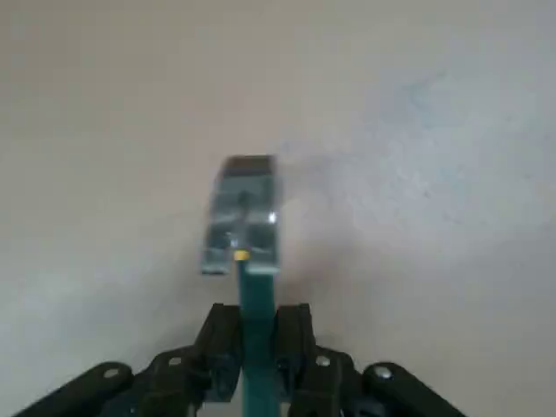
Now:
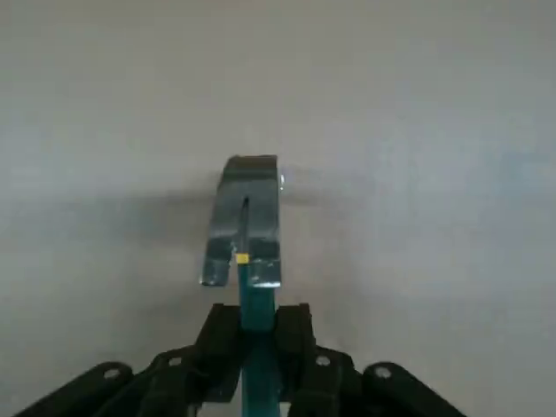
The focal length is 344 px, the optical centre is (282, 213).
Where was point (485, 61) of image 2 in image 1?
[336, 19]
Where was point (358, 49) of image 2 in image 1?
[216, 57]
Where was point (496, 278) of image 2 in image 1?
[438, 215]
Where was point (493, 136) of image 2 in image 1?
[374, 81]
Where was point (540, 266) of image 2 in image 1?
[478, 186]
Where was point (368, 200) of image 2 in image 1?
[278, 189]
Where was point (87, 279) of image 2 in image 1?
[39, 372]
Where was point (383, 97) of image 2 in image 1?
[255, 89]
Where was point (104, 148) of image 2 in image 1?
[19, 239]
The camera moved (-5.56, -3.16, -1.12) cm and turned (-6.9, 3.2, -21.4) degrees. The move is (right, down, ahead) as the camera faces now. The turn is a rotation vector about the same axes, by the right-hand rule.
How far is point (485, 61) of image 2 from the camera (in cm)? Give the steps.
Same point in image 1: (336, 19)
Lens distortion: small
Without the rotation = (336, 19) rotated by (6.9, -3.2, 21.4) degrees = (399, -3)
Disparity in x = 399 - 485 = -86 px
Pixels from centre = 399 - 282 = 117 px
Depth = (focal length * move right - pixels from centre * move ahead) / disparity = (344 * (-5.56) - 117 * (-1.12)) / (-86) = (-1912.64 - (-131.04)) / (-86) = -1781.6 / (-86) = 20.7 cm
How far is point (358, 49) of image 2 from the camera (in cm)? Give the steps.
Same point in image 1: (216, 57)
Lens distortion: small
Without the rotation = (216, 57) rotated by (6.9, -3.2, 21.4) degrees = (266, -15)
Disparity in x = 266 - 358 = -92 px
Pixels from centre = 266 - 282 = -16 px
Depth = (focal length * move right - pixels from centre * move ahead) / disparity = (344 * (-5.56) - (-16) * (-1.12)) / (-92) = (-1912.64 - 17.92) / (-92) = -1930.56 / (-92) = 21.0 cm
